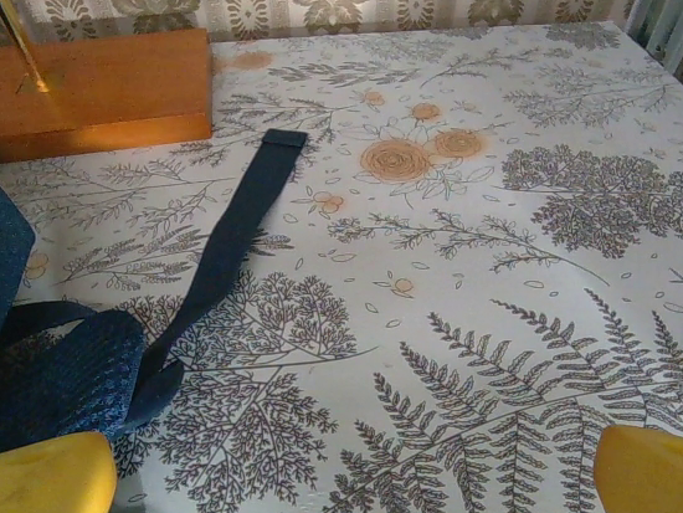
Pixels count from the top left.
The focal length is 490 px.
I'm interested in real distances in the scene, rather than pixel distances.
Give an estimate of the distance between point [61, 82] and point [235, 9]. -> 6.2 in
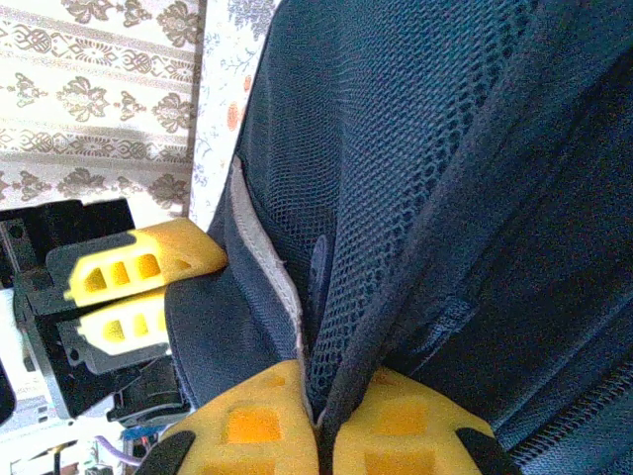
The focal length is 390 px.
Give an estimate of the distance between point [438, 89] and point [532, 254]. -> 1.9 in
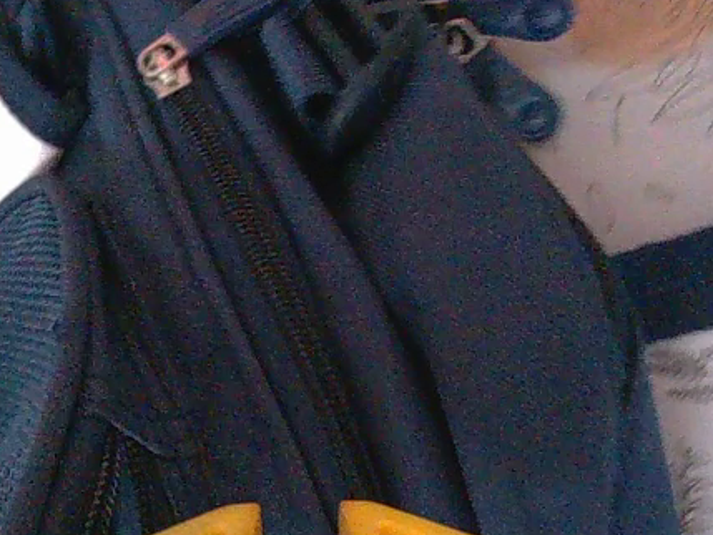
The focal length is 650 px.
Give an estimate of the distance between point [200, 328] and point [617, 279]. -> 3.8 in
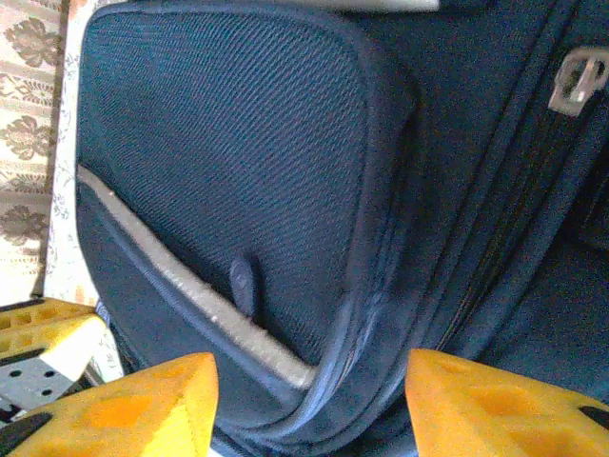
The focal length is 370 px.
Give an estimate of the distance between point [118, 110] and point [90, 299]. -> 13.9 in
